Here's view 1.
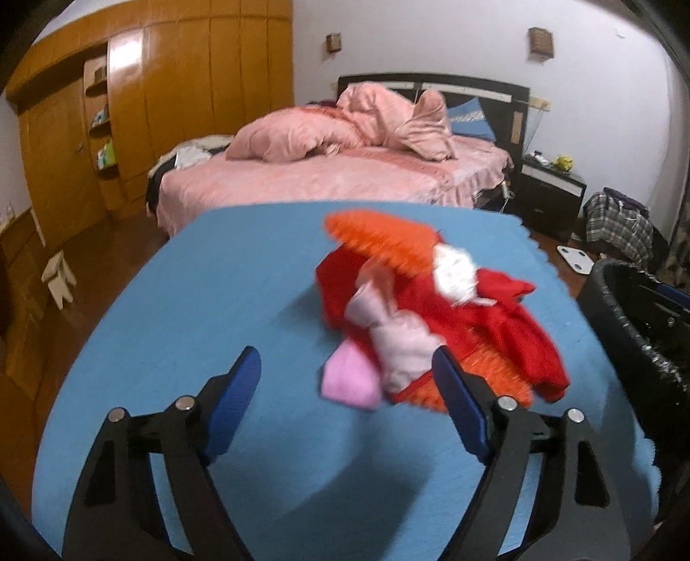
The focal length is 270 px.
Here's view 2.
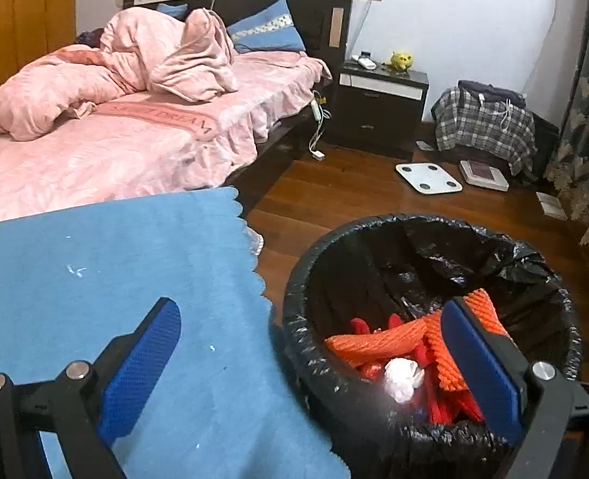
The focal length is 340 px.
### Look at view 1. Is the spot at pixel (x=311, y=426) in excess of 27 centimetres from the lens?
no

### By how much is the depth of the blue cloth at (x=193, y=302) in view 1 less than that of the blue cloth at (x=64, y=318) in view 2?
4.3 centimetres

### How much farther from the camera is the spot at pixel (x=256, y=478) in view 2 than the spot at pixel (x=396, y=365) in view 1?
4.9 centimetres

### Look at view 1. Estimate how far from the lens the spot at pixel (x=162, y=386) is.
16.6 centimetres

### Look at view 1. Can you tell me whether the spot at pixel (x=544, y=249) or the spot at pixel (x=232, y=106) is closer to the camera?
the spot at pixel (x=544, y=249)

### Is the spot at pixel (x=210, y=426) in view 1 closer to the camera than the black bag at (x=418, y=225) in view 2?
yes

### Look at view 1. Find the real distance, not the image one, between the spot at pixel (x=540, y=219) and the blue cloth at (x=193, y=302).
194.7 centimetres

